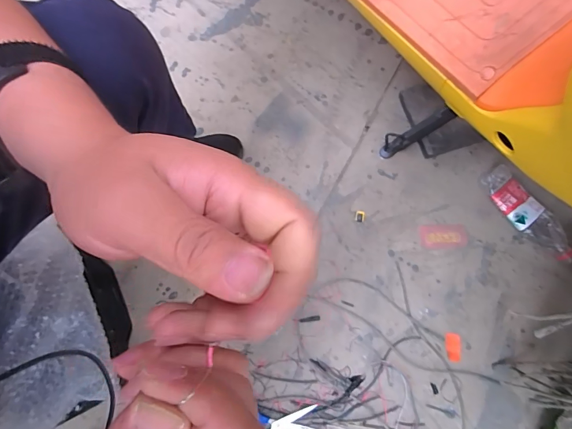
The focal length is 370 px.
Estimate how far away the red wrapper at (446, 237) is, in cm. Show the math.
Edge pixels: (420, 236), (467, 236)
Actual size ≈ 9.3 cm
Size in the image = 467 - 420 = 47 px
Depth = focal length · actual size / size in the image = 370 · 9.3 / 47 = 73.2 cm
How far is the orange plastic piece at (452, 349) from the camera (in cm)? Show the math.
Edge pixels: (453, 332), (453, 362)
Actual size ≈ 5.4 cm
Size in the image = 362 - 332 = 30 px
Depth = focal length · actual size / size in the image = 370 · 5.4 / 30 = 66.6 cm
